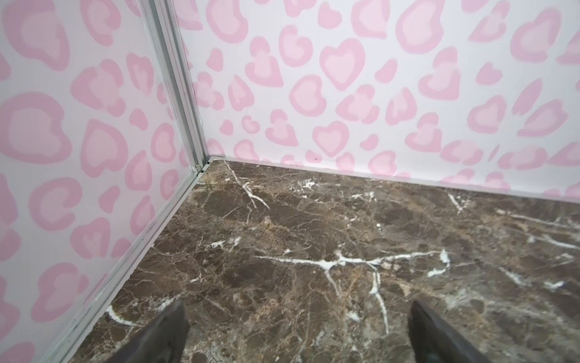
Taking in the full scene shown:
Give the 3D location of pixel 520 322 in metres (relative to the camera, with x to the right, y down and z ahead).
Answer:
(0.273, 0.155, 0.264)

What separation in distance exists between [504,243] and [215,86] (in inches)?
21.68

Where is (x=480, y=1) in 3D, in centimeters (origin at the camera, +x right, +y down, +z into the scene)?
(26.5, -23.2, 31.2)

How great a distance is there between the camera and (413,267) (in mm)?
315

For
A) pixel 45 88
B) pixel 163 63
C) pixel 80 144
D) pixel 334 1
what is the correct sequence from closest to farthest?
pixel 45 88
pixel 80 144
pixel 334 1
pixel 163 63

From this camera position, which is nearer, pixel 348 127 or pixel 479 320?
pixel 479 320

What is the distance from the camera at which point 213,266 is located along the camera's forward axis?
0.318 m

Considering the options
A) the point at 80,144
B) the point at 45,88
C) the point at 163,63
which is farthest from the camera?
the point at 163,63

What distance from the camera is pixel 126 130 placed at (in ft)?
1.185

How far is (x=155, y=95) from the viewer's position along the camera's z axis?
0.408 m

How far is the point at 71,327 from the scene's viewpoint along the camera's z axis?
0.294 m

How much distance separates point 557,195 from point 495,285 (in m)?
0.290

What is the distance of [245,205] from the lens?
0.402m

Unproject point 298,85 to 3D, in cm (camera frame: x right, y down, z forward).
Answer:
(1.5, -16.3, 41.9)

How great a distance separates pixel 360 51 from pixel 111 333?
0.486 meters

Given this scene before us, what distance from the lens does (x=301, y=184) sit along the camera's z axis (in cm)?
44.3

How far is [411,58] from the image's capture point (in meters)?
0.364

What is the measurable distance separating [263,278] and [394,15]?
400 mm

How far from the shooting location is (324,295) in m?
0.287

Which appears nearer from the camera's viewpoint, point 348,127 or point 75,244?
point 75,244

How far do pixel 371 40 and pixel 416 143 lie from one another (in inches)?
7.84

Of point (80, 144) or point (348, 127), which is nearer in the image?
point (80, 144)

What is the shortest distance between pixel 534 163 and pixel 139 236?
2.398 ft
